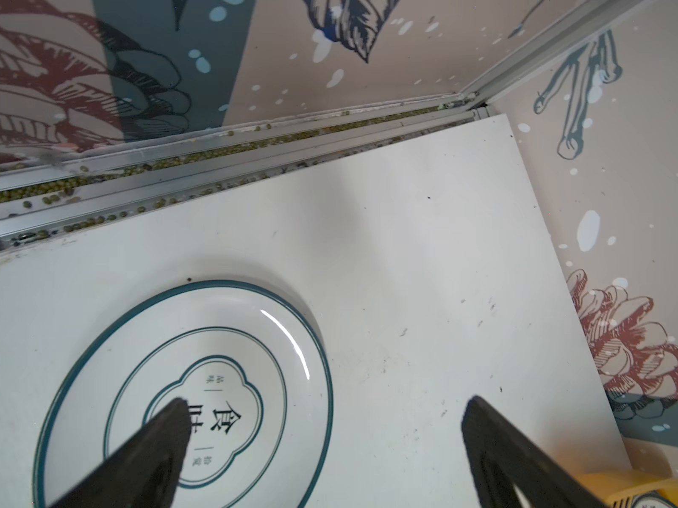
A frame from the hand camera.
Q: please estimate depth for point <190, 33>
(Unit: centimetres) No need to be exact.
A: About 17 cm.
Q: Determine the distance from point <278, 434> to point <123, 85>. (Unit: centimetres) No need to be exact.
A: Approximately 26 cm.
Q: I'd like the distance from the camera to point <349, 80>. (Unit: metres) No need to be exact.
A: The depth is 0.31 m.
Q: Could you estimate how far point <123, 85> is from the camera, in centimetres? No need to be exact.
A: About 18 cm from the camera.
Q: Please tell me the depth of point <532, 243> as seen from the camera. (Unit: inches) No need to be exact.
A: 19 in from the camera.
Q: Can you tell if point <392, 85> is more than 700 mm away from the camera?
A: nope
